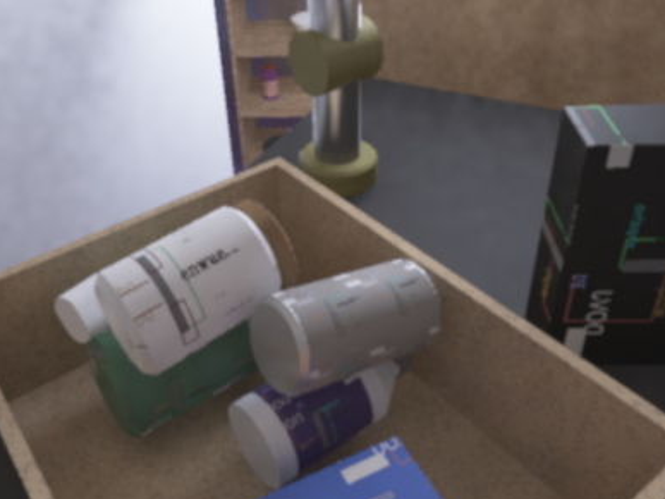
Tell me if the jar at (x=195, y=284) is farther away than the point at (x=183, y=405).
no
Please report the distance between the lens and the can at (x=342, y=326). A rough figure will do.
44 centimeters
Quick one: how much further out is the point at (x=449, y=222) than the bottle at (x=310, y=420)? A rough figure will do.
27 centimeters
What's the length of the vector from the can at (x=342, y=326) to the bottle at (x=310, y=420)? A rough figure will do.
8 centimeters
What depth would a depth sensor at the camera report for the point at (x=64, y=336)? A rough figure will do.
56 centimeters
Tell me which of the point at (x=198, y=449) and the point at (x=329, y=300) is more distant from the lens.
the point at (x=198, y=449)
